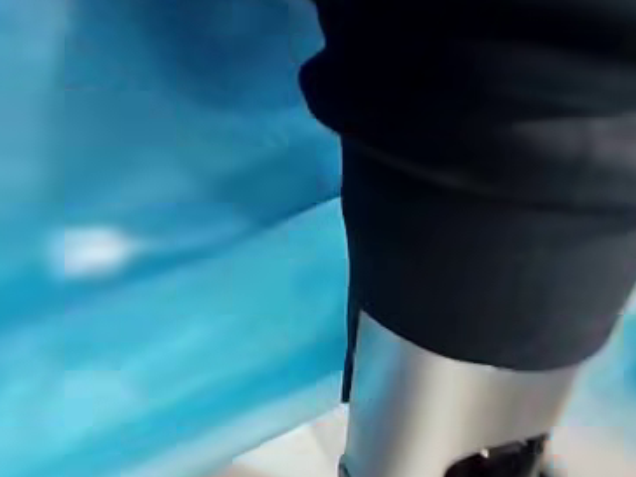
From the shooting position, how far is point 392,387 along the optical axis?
0.148 metres

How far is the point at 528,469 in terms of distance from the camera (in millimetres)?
152

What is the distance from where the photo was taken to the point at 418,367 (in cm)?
14.0

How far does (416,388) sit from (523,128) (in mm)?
77

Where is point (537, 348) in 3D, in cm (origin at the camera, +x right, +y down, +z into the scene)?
(5.2, 2.6, 13.1)

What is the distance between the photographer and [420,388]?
0.143m

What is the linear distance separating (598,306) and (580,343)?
12mm

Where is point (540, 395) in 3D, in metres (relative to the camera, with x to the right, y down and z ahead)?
(0.057, 0.040, 0.142)

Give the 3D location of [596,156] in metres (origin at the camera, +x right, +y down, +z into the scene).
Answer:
(0.051, -0.015, 0.097)

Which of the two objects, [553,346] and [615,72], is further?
[553,346]

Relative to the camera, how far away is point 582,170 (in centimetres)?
9.7

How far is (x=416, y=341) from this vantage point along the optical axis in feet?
0.467

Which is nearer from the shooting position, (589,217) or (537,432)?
(589,217)

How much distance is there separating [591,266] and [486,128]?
52mm

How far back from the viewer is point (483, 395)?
139 mm

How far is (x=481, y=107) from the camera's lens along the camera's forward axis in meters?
0.078

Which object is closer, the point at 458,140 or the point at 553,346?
the point at 458,140

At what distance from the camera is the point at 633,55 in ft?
0.276

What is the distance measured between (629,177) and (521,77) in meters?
0.041

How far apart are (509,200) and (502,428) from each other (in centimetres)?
7.0

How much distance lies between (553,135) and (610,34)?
0.025 meters
